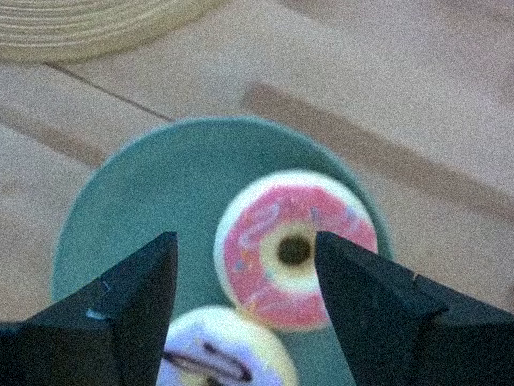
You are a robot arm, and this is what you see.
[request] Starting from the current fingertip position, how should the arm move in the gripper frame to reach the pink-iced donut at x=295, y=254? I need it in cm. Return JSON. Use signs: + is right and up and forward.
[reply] {"right_cm": 2.9, "up_cm": -4.0, "forward_cm": 6.8}
